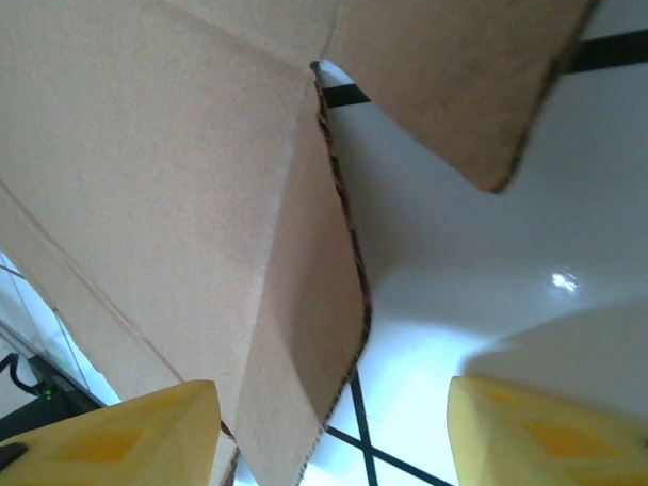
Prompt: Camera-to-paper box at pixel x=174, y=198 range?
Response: By my estimate, the paper box at pixel x=174, y=198 is 13.9cm from the camera.

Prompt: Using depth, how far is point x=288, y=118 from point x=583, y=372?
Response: Point x=288, y=118 and point x=583, y=372 are 7.6cm apart.

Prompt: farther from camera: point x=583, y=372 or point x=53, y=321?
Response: For point x=583, y=372 versus point x=53, y=321, the deeper object is point x=53, y=321.

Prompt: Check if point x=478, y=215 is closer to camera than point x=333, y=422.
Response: Yes

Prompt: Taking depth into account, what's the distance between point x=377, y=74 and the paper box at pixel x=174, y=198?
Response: In the real scene, point x=377, y=74 and the paper box at pixel x=174, y=198 are separated by 8.8cm, point to point.

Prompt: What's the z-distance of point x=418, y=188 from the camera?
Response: The depth of point x=418, y=188 is 8.0cm.

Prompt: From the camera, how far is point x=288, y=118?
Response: In this image, the depth of point x=288, y=118 is roughly 9.4cm.

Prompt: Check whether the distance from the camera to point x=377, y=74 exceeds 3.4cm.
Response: Yes

